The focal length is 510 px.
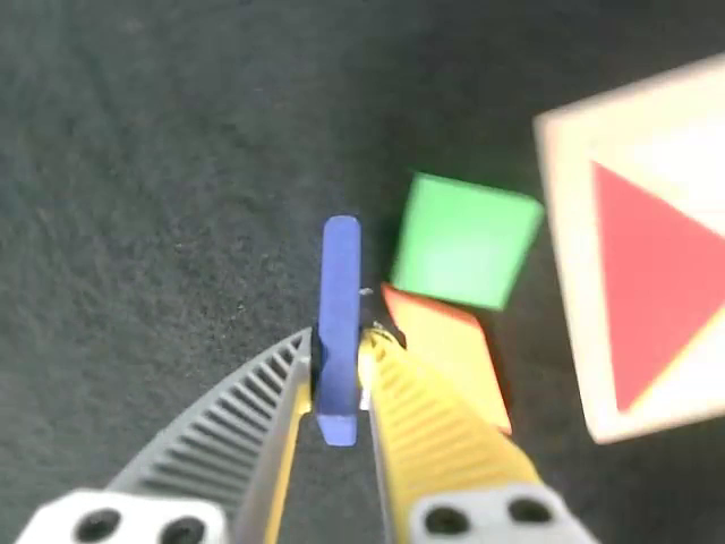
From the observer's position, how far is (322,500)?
0.197m

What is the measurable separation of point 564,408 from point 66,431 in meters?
0.173

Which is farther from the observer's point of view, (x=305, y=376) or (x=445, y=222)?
(x=445, y=222)

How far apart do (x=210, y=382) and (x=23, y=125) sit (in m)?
0.094

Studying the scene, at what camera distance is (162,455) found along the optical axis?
0.086m

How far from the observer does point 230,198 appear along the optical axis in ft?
0.501

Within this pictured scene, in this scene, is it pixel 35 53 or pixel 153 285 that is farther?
pixel 153 285

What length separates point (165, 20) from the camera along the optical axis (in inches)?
5.15

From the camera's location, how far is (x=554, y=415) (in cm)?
18.0

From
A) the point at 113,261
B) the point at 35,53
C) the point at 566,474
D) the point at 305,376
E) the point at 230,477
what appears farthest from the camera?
the point at 566,474

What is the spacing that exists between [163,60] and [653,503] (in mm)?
234

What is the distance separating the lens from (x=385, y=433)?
0.314ft

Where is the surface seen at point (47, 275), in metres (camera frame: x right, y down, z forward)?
(-0.095, 0.003, 0.163)

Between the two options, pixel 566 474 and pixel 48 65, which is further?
pixel 566 474

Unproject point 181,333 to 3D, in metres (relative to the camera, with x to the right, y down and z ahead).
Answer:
(-0.054, 0.022, 0.164)

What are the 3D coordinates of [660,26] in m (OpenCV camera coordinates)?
(0.077, -0.060, 0.128)

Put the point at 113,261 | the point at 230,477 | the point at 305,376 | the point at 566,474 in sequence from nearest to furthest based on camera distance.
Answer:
the point at 230,477 → the point at 305,376 → the point at 113,261 → the point at 566,474

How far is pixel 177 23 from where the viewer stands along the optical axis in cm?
13.1

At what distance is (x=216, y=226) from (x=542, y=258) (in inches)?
3.83

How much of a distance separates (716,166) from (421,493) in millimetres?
122

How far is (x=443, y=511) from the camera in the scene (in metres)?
0.075

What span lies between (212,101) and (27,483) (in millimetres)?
159

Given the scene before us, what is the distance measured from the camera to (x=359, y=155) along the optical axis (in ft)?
0.483
